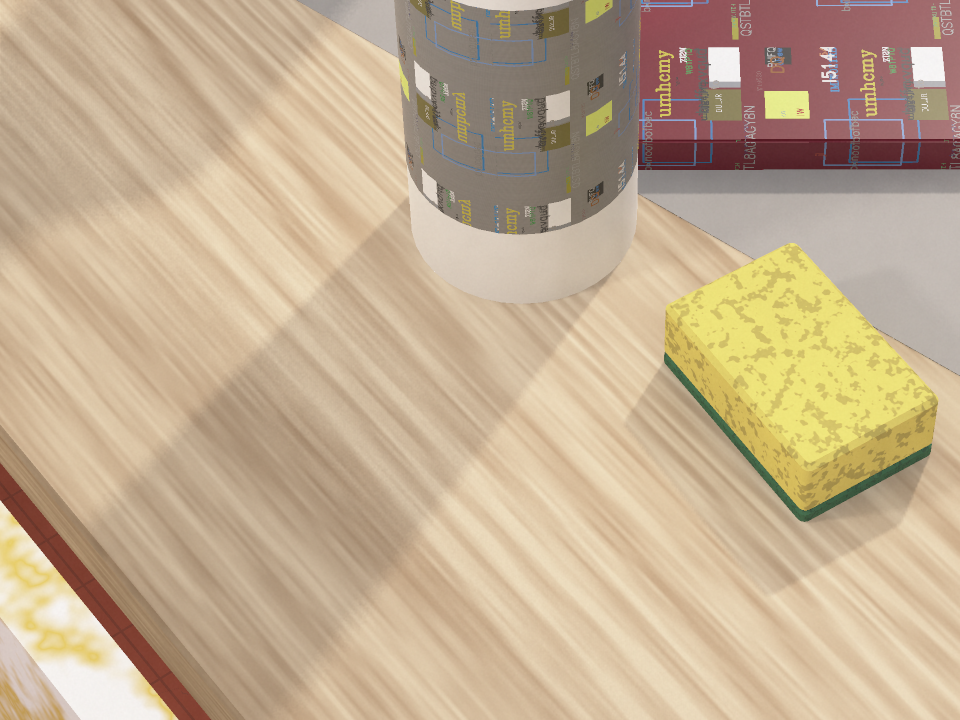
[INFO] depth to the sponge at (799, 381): 104 centimetres.
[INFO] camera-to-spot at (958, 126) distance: 114 centimetres.
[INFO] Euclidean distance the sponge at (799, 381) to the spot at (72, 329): 28 centimetres.
